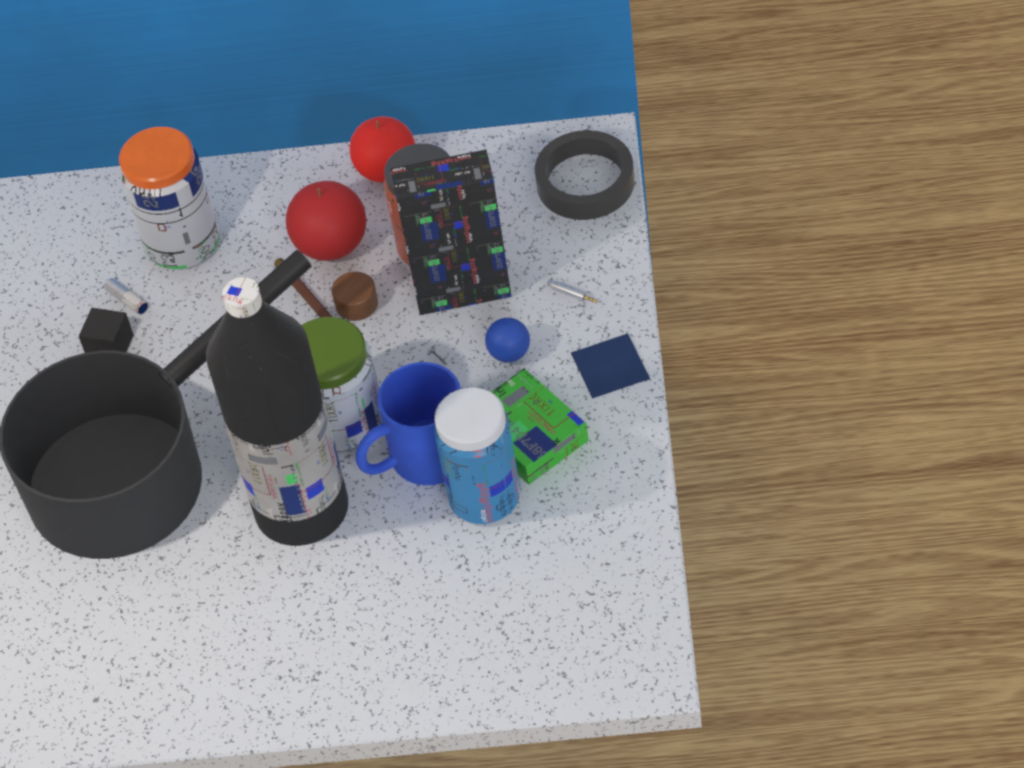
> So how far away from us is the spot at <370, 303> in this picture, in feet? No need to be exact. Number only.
8
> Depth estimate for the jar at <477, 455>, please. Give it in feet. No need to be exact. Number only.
7
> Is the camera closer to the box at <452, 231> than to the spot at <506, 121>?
yes
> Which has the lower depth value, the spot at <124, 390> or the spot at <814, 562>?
spot at <124, 390>
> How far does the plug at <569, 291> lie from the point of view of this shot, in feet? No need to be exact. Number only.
8
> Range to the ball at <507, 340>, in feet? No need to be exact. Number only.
8
